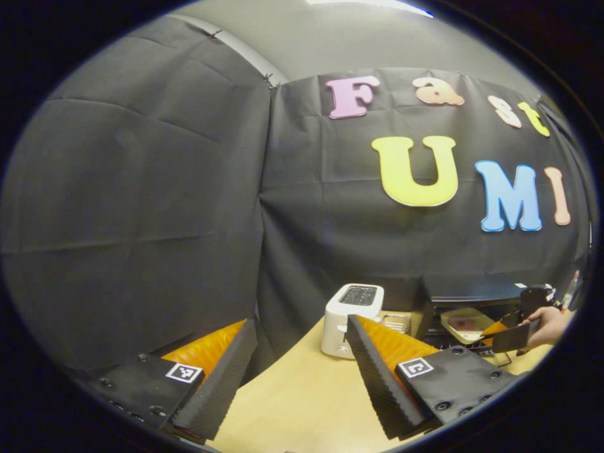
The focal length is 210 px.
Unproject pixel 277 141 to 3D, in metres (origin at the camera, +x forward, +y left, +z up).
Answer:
(0.947, 0.124, 0.499)

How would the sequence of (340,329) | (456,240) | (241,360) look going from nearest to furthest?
(241,360)
(340,329)
(456,240)

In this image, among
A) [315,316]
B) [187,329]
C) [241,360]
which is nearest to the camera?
[241,360]

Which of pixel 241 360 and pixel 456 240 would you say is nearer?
pixel 241 360

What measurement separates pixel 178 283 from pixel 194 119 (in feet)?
2.09

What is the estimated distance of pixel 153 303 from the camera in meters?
0.42

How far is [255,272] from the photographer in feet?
2.68

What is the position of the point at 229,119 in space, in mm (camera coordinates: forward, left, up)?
(706, 303, 522)

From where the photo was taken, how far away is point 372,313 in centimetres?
40.0

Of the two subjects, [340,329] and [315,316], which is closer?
[340,329]

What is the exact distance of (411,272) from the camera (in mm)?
664

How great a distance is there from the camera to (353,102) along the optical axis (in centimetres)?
79.6

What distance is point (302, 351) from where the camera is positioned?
0.47 metres

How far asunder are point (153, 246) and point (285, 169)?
680mm

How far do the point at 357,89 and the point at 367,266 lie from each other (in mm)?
987

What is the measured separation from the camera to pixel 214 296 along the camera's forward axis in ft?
2.04

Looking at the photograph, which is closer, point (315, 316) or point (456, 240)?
point (456, 240)

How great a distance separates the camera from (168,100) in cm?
43.3

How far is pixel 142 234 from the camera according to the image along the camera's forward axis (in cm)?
42.2

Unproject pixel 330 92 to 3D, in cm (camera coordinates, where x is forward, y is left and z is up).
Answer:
(85.2, -16.3, 82.3)

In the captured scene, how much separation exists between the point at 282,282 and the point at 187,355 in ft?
2.81

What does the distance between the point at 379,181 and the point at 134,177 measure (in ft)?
2.71

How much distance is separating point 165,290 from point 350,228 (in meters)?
0.70
